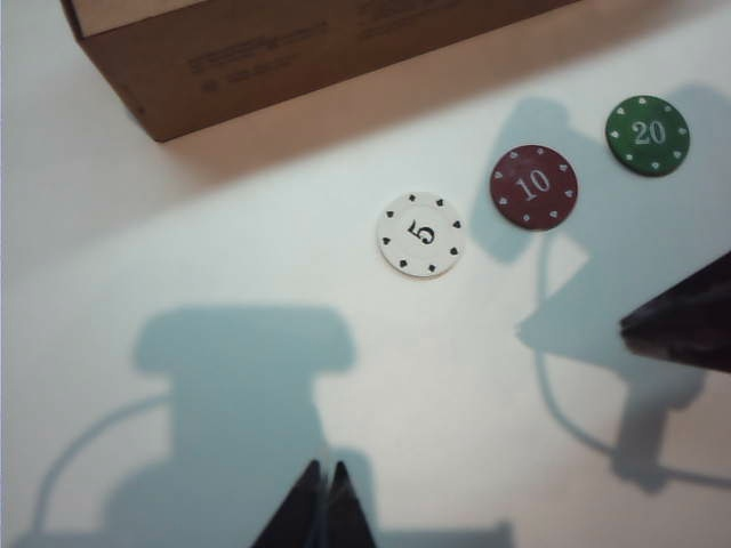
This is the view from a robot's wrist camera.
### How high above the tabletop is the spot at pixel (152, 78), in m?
Approximately 0.038 meters

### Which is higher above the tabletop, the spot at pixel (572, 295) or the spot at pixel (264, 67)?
The spot at pixel (264, 67)

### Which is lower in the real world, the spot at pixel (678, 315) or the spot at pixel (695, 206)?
The spot at pixel (695, 206)

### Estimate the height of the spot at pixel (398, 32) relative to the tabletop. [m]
Approximately 0.019 meters

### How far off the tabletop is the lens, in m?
Approximately 0.220 meters

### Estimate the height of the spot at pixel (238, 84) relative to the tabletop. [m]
Approximately 0.019 meters

